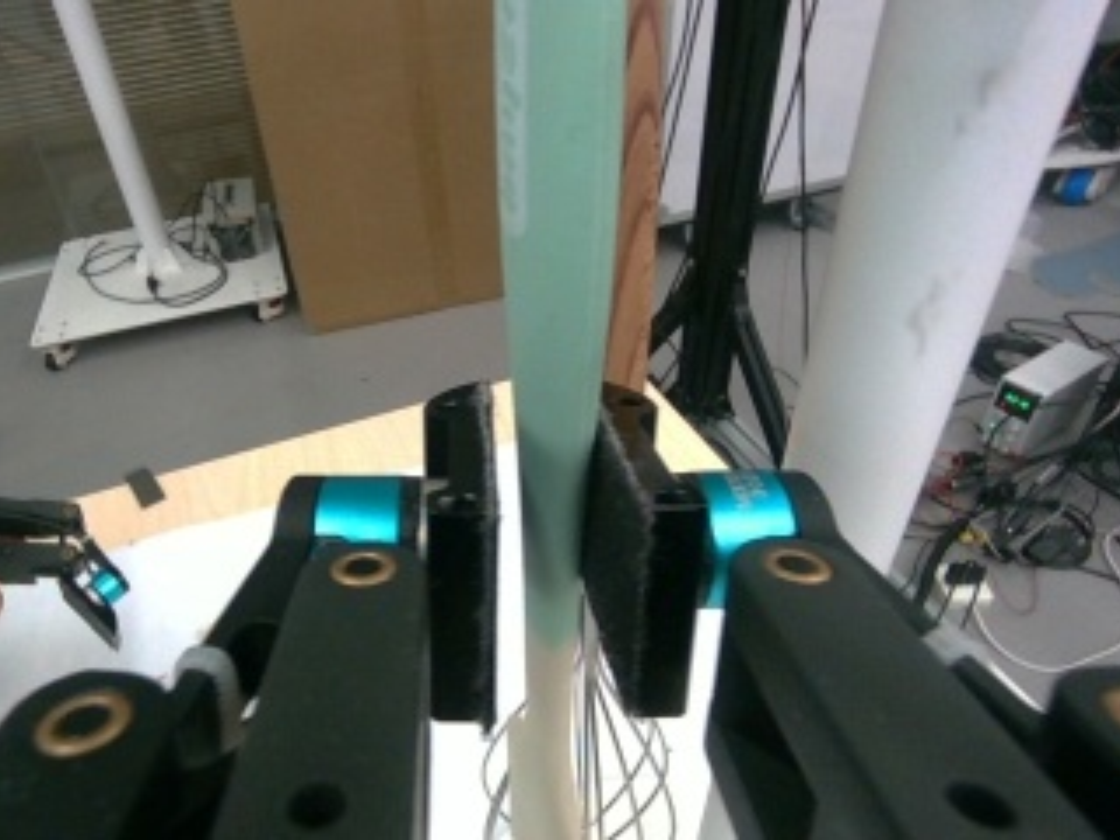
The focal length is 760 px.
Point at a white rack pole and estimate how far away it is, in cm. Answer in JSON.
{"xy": [978, 61], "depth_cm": 7.3}
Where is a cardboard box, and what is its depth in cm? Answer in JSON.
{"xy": [369, 68], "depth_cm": 165.3}
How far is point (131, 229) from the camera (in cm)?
242.6
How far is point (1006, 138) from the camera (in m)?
0.08
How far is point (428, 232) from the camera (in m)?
1.91
